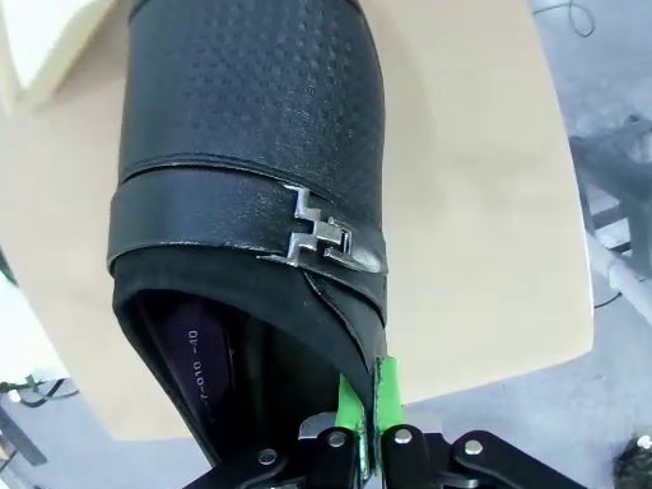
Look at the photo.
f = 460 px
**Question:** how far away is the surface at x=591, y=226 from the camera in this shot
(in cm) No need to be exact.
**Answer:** 118 centimeters.

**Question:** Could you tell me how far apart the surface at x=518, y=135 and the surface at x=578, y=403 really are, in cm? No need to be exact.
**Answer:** 150 centimeters.

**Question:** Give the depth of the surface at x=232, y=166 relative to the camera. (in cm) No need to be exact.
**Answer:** 11 centimeters.

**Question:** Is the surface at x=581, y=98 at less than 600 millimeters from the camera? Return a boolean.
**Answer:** False

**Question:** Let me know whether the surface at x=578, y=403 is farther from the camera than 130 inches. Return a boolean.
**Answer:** False

